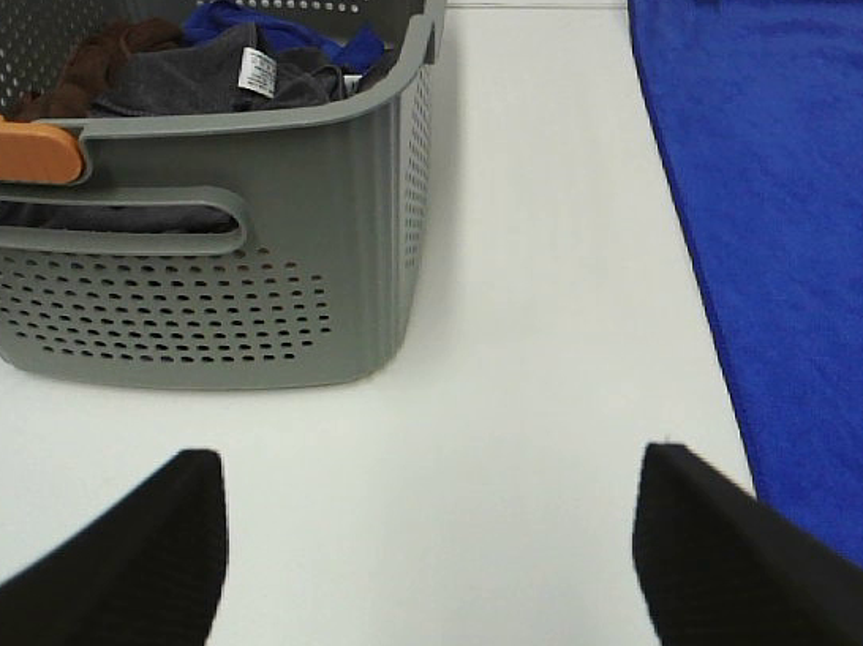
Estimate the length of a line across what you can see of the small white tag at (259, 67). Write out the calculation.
Actual size ≈ 2.6 cm
Edge pixels: (255, 91), (262, 52)
Size in the image = √((262 - 255)² + (91 - 52)²) = 40 px
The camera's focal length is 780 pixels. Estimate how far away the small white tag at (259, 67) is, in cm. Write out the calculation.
Distance = focal length · actual size / size in the image = 780 · 2.6 / 40 = 50.7 cm
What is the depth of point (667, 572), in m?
0.108
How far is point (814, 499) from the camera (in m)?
0.385
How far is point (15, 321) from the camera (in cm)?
38.6
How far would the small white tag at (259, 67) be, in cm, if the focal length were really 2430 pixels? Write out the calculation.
Distance = focal length · actual size / size in the image = 2430 · 2.6 / 40 = 157.9 cm
